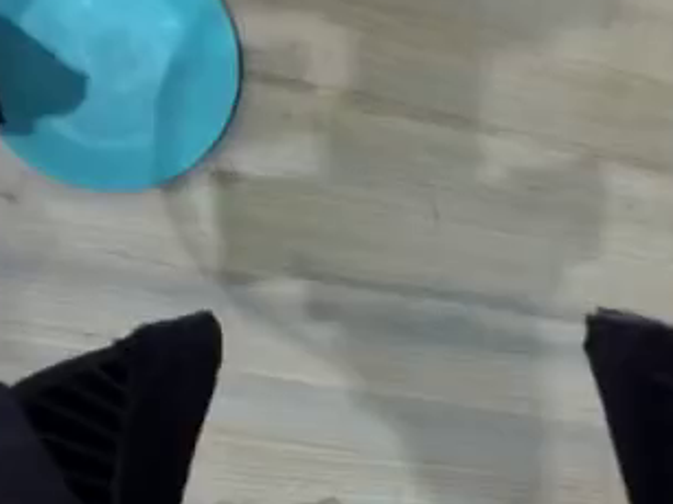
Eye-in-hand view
the turquoise plate at (108, 55) observed depth (mm) ... 368
pixel (468, 73) observed depth (mm) ... 385
pixel (426, 325) observed depth (mm) ... 418
pixel (97, 329) observed depth (mm) ... 405
pixel (336, 69) observed depth (mm) ... 380
pixel (110, 211) observed depth (mm) ... 390
